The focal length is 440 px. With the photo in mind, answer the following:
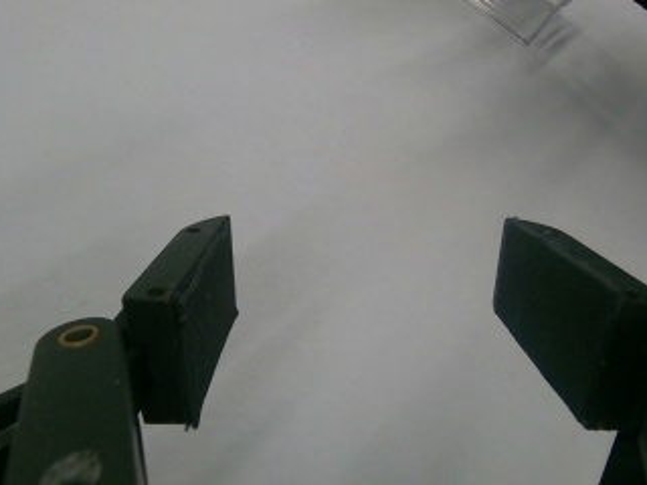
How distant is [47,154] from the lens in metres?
0.173

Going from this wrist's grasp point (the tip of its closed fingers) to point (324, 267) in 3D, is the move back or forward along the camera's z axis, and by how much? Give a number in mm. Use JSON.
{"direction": "forward", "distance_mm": 76}

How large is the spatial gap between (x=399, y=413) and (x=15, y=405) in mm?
133

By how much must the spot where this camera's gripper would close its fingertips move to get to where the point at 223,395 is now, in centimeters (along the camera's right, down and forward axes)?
(-4.4, 5.1, 3.9)

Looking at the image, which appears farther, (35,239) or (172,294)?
(35,239)

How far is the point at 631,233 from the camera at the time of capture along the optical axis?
0.882ft

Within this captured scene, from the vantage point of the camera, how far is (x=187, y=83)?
8.40 inches

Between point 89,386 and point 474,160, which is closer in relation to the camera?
point 89,386

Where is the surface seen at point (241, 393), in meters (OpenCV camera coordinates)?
(-0.029, 0.053, 0.153)

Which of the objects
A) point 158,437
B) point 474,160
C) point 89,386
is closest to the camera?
point 89,386

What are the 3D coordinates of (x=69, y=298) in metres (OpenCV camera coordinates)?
(-0.088, 0.019, 0.150)

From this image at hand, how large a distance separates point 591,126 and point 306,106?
0.217m

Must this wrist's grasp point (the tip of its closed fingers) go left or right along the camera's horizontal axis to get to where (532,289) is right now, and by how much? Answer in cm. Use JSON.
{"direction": "right", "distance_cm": 3.5}

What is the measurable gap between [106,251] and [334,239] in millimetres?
93

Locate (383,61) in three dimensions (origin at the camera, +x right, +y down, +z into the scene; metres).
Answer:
(0.037, -0.113, 0.273)

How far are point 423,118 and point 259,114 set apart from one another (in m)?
0.099

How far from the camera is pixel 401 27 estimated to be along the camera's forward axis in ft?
0.977

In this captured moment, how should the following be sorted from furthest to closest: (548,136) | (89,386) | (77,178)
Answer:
1. (548,136)
2. (77,178)
3. (89,386)

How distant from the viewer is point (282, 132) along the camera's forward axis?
8.56 inches

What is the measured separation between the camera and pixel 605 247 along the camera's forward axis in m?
0.253

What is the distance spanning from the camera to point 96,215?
0.549 feet

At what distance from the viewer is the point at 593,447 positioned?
18.6cm

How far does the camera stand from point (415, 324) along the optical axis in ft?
0.618

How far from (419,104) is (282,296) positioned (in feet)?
0.509

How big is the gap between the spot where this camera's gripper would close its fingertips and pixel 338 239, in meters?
0.086

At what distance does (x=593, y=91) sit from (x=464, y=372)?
10.82 inches
